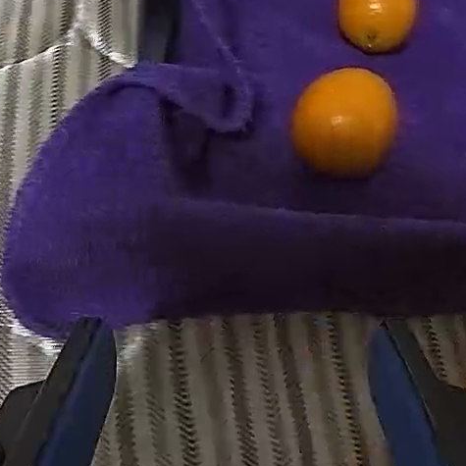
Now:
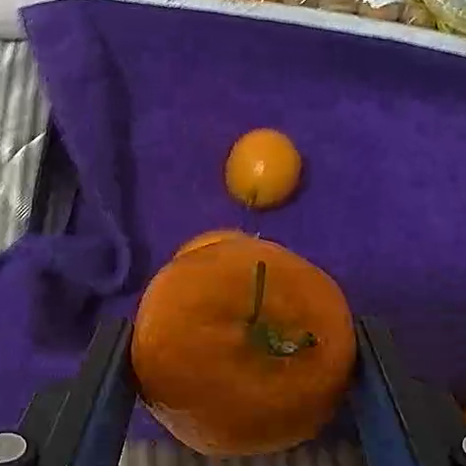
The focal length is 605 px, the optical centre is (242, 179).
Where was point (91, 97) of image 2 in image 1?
out of view
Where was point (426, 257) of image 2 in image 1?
out of view
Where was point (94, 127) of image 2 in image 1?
out of view
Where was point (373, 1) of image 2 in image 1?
out of view
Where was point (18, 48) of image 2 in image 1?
out of view
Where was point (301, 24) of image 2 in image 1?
out of view
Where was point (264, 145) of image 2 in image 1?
out of view
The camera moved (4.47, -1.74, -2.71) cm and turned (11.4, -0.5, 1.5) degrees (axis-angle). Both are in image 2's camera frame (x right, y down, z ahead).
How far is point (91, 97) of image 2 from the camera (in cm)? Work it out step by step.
In image 1: out of view, so can't triangulate
Depth: about 25.3 cm
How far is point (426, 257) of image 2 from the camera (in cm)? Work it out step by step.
In image 1: out of view, so can't triangulate
Depth: about 26.7 cm
